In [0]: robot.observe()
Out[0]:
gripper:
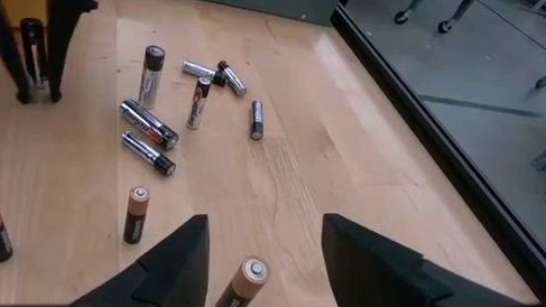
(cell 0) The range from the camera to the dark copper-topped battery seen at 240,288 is 167 millimetres.
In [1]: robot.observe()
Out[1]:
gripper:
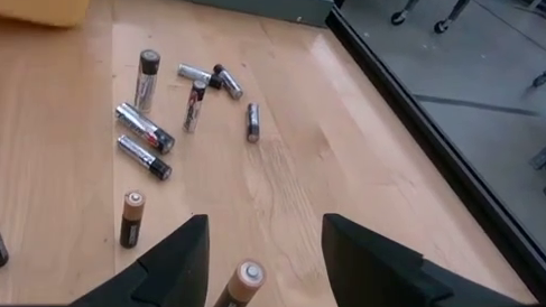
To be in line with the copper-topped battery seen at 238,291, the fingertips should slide 7 millimetres to the left.
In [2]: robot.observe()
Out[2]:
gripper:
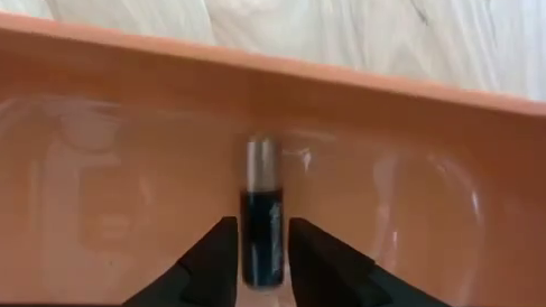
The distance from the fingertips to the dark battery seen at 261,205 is 10 millimetres.
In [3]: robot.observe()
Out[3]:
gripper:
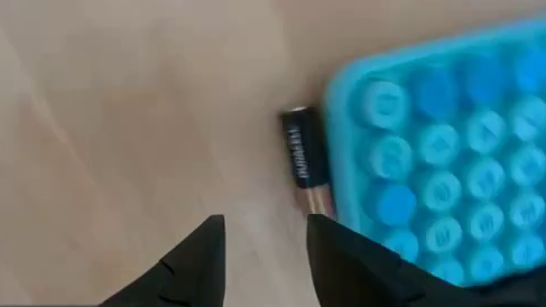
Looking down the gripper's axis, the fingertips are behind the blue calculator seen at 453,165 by 30 millimetres.
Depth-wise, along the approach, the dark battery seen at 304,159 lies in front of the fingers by 38 millimetres.
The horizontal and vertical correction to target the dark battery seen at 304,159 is 18 millimetres to the right and 8 millimetres up.
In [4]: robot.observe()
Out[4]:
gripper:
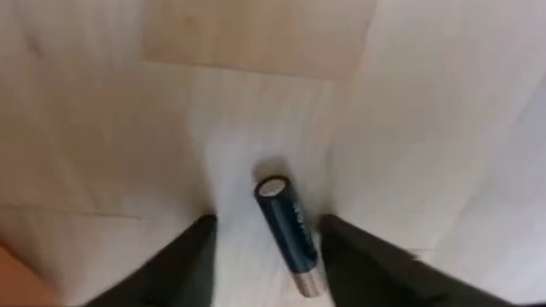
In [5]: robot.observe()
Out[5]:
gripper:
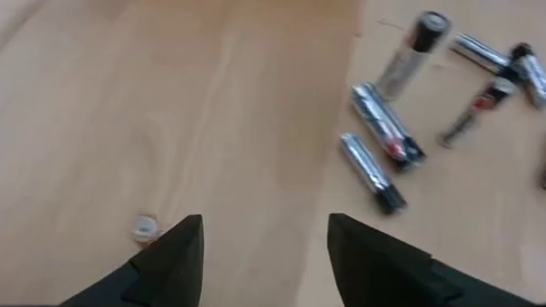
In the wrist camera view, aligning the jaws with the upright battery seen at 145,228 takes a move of 47 millimetres to the left and 24 millimetres down.
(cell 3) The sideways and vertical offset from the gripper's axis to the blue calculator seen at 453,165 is 72 millimetres to the right and 9 millimetres up.
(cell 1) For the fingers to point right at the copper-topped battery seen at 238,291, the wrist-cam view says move down.
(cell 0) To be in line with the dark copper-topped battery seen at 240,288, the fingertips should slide 6 millimetres to the left.
